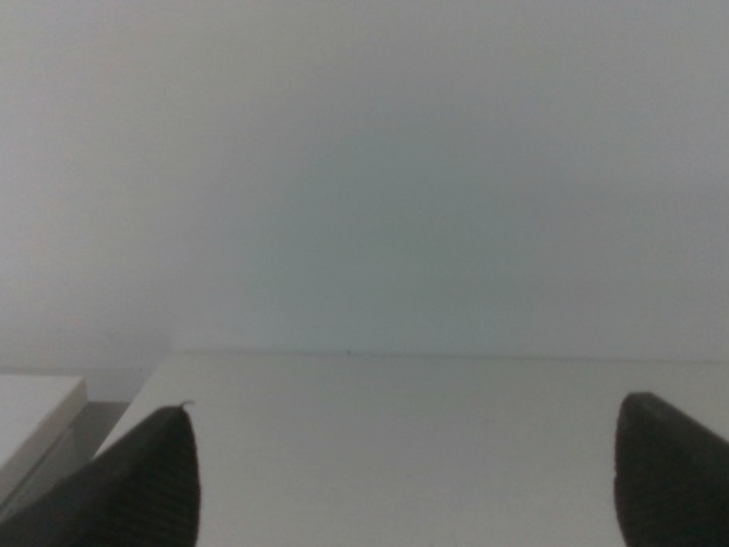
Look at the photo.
Q1. what's the real distance the spot at pixel (283, 216) to the spot at pixel (302, 461)
(A) 16 inches
(B) 9 inches
A1. B

Q2. how about the spot at pixel (703, 180), is it farther than 50 inches from the camera
(A) Yes
(B) No
A2. B

Q3. Where along the depth axis is the spot at pixel (93, 149), counting from the camera?
(A) 11 inches
(B) 24 inches
(C) 5 inches
(D) 51 inches
A3. B

Q4. Straight-line distance, the spot at pixel (93, 149) to the spot at pixel (210, 154)?
(A) 6 inches
(B) 4 inches
A4. B

Q5. Estimate the distance that separates the spot at pixel (25, 411) and the spot at pixel (9, 290).
(A) 9 inches
(B) 6 inches
(C) 13 inches
A5. B

Q6. Is the spot at pixel (302, 461) nearer the camera than the spot at pixel (210, 154) is?
(A) No
(B) Yes
A6. B

